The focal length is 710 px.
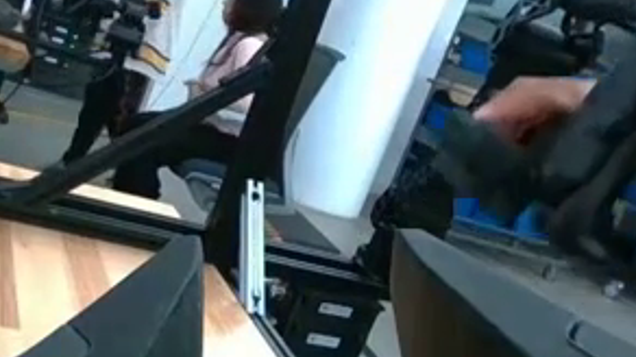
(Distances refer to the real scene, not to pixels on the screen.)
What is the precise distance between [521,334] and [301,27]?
2.345 feet

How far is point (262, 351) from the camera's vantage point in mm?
657

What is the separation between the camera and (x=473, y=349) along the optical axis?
3.13 inches

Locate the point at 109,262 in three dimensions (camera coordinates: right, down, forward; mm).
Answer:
(-216, 87, 715)

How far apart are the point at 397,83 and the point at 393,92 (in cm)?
7.0

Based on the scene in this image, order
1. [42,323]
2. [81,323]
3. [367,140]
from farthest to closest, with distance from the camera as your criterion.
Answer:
[367,140] → [42,323] → [81,323]

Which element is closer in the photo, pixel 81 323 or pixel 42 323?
pixel 81 323

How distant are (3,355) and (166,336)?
0.465 m

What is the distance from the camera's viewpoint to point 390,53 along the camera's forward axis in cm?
511.6

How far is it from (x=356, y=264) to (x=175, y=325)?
2.927 feet

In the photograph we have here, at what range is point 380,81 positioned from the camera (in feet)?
16.879

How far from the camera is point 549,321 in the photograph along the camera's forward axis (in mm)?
77

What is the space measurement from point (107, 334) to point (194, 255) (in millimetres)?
27

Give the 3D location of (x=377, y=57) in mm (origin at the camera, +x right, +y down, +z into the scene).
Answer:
(413, -874, 5114)

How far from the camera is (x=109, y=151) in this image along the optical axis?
726 mm

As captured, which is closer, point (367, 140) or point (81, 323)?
point (81, 323)

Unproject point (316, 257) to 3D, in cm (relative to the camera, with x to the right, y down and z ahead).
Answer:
(-0.5, 10.3, 93.2)

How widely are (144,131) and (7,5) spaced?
2132mm

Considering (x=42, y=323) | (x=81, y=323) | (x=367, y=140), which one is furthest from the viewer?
(x=367, y=140)

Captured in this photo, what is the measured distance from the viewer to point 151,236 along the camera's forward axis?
791 mm

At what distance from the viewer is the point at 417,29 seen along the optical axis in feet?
16.729

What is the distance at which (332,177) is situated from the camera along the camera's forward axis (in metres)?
5.251
